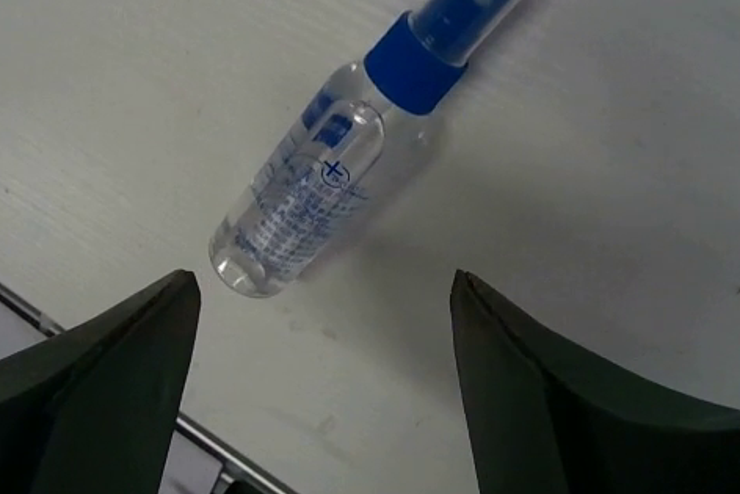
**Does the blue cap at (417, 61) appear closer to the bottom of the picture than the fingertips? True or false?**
False.

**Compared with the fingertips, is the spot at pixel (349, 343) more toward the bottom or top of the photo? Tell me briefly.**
The spot at pixel (349, 343) is closer to the bottom edge than the fingertips.

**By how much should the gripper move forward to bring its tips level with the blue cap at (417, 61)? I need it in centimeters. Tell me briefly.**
The approach depth from the fingertips to the blue cap at (417, 61) is about 4.3cm.

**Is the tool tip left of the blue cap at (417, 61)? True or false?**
True

